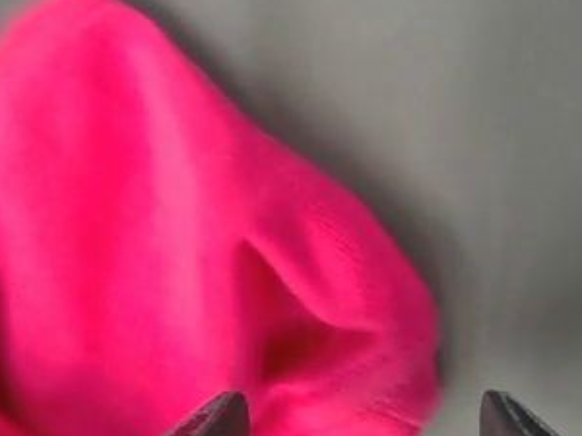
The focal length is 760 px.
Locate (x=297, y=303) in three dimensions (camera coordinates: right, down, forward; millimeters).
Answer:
(2, 17, 152)

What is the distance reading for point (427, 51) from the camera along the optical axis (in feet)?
0.46

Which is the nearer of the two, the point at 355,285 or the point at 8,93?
the point at 355,285

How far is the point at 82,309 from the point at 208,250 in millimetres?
33

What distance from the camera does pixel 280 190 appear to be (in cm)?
14.8

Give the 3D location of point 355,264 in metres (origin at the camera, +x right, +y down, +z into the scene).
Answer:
(0.012, 0.009, 0.144)

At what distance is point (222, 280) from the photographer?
0.15 metres

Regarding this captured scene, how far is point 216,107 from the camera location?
0.513 feet

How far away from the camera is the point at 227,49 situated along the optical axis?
16.6 centimetres

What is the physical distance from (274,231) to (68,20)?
0.215ft

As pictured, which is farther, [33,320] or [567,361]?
[33,320]

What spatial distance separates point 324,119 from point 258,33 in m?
0.02

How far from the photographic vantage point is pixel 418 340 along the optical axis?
0.14 m

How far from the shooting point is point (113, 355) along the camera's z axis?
161 millimetres

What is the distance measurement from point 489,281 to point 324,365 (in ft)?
0.12

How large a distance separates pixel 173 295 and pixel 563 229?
77mm

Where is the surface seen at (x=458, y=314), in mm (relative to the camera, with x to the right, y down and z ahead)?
(34, 20, 153)

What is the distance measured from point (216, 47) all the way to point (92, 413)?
81 mm

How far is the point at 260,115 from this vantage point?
16.6 centimetres

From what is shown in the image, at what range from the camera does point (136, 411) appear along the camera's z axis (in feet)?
0.52

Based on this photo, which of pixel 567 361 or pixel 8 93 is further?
pixel 8 93
